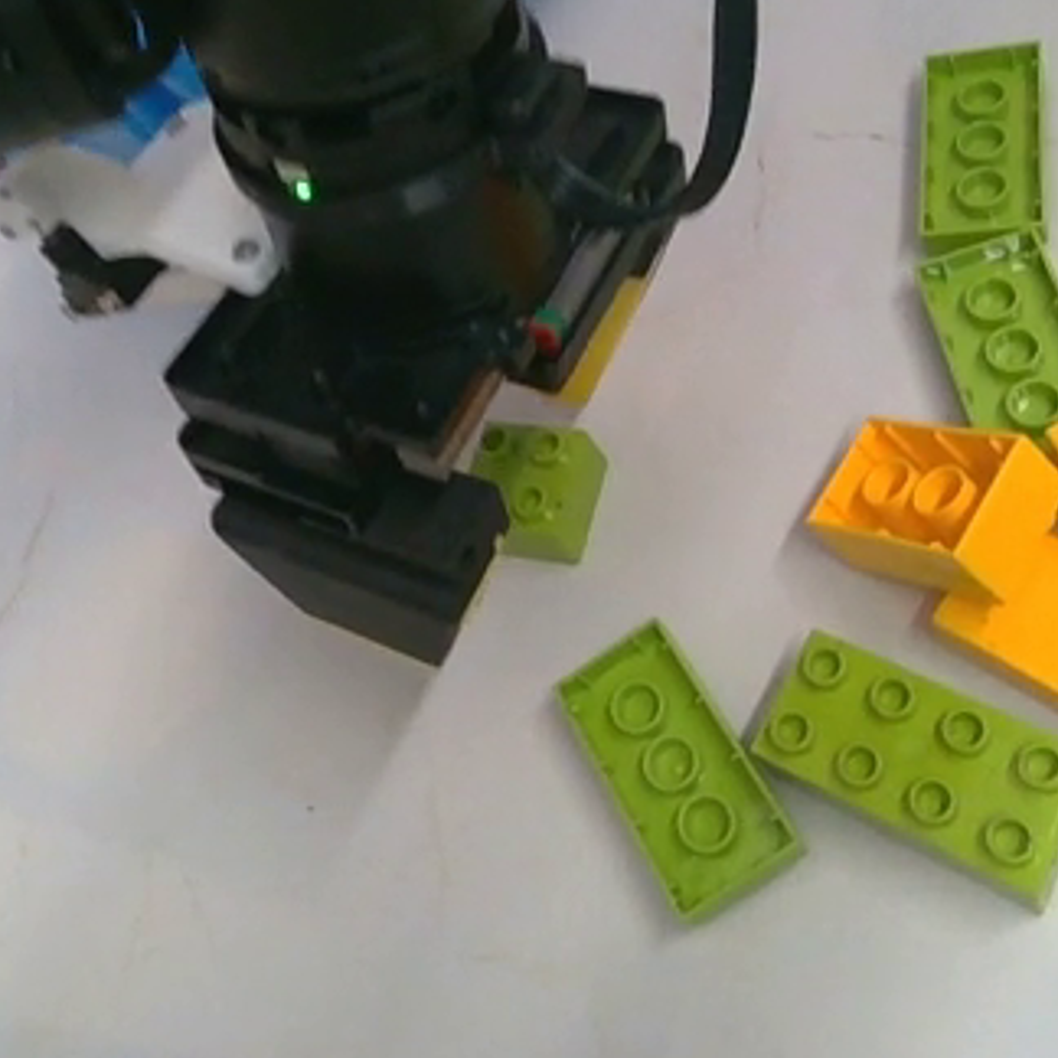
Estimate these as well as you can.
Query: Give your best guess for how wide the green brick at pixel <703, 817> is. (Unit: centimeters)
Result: Close to 3.1 cm.
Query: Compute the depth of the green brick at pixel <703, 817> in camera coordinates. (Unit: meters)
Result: 0.289 m, roughly.
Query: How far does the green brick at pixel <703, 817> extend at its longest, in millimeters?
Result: around 65 mm
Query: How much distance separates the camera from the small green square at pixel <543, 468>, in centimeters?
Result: It's roughly 34.2 cm from the lens.
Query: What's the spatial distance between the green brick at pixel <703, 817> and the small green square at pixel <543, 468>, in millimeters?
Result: 98 mm or so.
